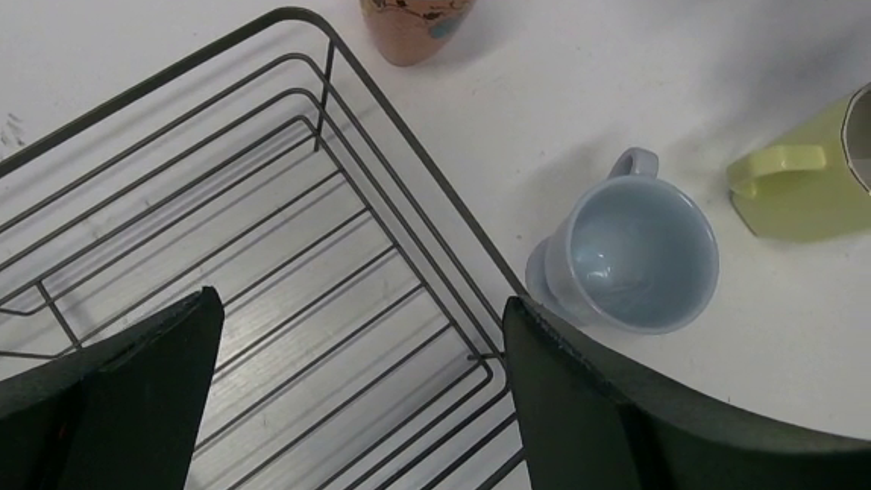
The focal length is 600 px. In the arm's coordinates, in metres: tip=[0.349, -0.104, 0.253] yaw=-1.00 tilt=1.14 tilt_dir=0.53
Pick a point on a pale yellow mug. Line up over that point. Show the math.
Pale yellow mug: pixel (801, 190)
Going straight down, the gripper lands at: (343, 357)
Error right in the image ≈ 0.271 m
Error up in the image ≈ 0.098 m
Image right, in the arm's axes = (cos(yaw), sin(yaw)) = (cos(-1.00), sin(-1.00)) = (0.540, -0.841)
Image up, in the arm's axes = (-sin(yaw), cos(yaw)) = (0.841, 0.540)
Move = error right × image right + error up × image up = 0.271 × (0.540, -0.841) + 0.098 × (0.841, 0.540) = (0.229, -0.175) m
Target = tip + move = (0.349, -0.104) + (0.229, -0.175) = (0.578, -0.279) m
Distance to move = √(0.229² + (-0.175)²) = 0.288 m
Lined up before the move (within 0.02 m)? 0.288 ≥ 0.02, so no
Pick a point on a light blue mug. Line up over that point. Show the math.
Light blue mug: pixel (630, 263)
Going straight down, the gripper lands at: (343, 357)
Error right in the image ≈ 0.183 m
Error up in the image ≈ 0.061 m
Image right, in the arm's axes = (cos(yaw), sin(yaw)) = (cos(-1.00), sin(-1.00)) = (0.540, -0.841)
Image up, in the arm's axes = (-sin(yaw), cos(yaw)) = (0.841, 0.540)
Move = error right × image right + error up × image up = 0.183 × (0.540, -0.841) + 0.061 × (0.841, 0.540) = (0.150, -0.121) m
Target = tip + move = (0.349, -0.104) + (0.150, -0.121) = (0.499, -0.225) m
Distance to move = √(0.150² + (-0.121)²) = 0.193 m
Lined up before the move (within 0.02 m)? 0.193 ≥ 0.02, so no
